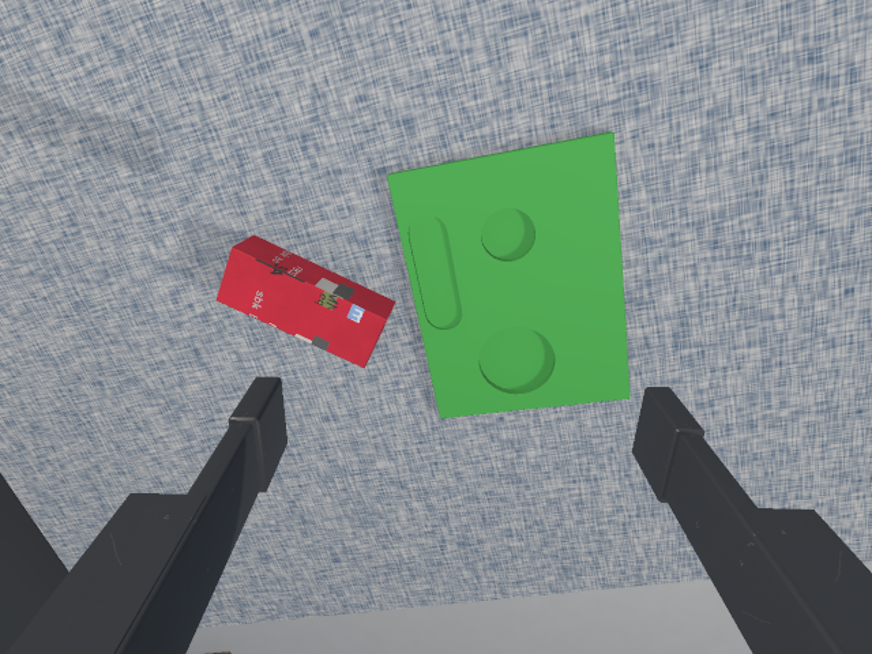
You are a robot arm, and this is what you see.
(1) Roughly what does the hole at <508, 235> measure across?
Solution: 3 cm
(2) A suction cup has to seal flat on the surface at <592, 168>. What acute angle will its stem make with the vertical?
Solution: 0 degrees
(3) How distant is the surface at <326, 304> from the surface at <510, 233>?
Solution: 12 cm
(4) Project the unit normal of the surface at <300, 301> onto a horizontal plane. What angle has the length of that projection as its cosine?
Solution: 90 degrees
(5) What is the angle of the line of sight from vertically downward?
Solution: 24 degrees
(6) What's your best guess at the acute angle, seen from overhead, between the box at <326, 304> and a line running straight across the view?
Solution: 25 degrees
